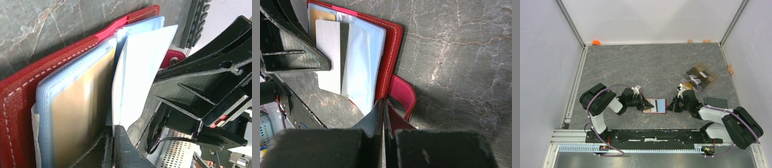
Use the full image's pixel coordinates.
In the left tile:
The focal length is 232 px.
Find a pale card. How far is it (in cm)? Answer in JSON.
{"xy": [142, 63], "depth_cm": 16.0}
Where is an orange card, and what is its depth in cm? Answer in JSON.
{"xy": [79, 106], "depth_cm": 9.9}
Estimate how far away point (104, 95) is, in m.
0.127
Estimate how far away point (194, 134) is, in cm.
43.9
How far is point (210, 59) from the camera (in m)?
0.217
